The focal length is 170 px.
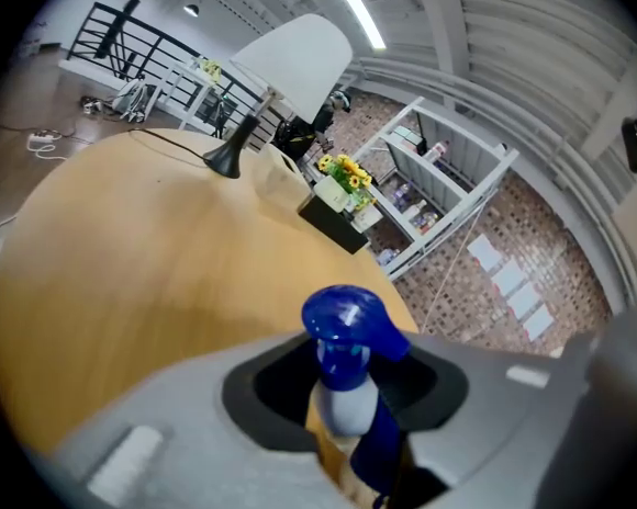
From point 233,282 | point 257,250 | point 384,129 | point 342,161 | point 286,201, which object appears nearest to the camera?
point 233,282

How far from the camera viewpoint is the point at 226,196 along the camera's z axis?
285mm

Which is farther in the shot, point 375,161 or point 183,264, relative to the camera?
point 375,161

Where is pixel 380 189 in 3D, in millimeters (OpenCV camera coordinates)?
(697, -747, 1715)

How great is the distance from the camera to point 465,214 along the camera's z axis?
42.71 inches

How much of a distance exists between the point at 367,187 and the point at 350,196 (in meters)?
0.065

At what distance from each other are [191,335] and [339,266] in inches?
14.45

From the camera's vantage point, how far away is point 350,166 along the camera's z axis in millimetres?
479

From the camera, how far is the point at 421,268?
1378 mm

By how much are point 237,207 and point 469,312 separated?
1.755 m

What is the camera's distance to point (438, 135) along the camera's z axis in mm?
1034

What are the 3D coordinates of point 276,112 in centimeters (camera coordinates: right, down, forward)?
(-78.2, -239.9, 226.0)

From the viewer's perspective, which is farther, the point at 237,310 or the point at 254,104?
the point at 254,104

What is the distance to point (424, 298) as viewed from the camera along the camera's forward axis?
4.358 feet

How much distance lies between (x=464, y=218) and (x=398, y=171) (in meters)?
0.858

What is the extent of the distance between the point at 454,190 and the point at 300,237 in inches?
40.61

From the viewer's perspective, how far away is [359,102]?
203.6 cm

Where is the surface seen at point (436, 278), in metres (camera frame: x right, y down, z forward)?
(1.067, 0.227, 1.284)

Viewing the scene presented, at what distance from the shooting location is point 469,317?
41.74 inches

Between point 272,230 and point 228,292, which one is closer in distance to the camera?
point 228,292

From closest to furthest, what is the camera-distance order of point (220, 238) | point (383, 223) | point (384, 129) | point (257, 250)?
point (220, 238)
point (257, 250)
point (384, 129)
point (383, 223)

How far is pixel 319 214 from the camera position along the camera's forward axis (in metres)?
0.481

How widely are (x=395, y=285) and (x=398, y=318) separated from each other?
1133mm
